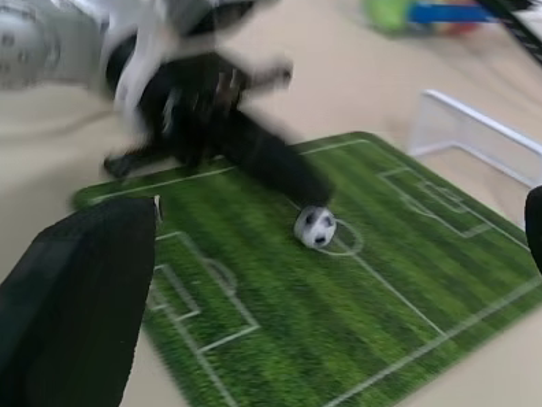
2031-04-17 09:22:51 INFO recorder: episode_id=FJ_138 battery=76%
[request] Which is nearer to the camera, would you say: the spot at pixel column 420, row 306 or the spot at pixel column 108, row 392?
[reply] the spot at pixel column 108, row 392
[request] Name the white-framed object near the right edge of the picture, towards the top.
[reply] It is a small toy goal with a white frame.
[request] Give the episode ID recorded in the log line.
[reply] The episode ID is FJ_138.
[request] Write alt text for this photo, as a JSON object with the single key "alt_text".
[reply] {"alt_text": "A blurred robot arm reaches towards a small black and white soccer ball on a green mat marked like a football pitch, with a white toy goal at one end."}
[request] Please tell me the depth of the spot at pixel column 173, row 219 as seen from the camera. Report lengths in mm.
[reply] approx. 299 mm
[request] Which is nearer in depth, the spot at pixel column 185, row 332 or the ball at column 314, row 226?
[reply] the spot at pixel column 185, row 332
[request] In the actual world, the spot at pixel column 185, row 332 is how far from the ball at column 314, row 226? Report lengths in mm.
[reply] approx. 88 mm
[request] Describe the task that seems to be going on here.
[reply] A robot arm seems to be moving a small soccer ball on a toy football pitch.
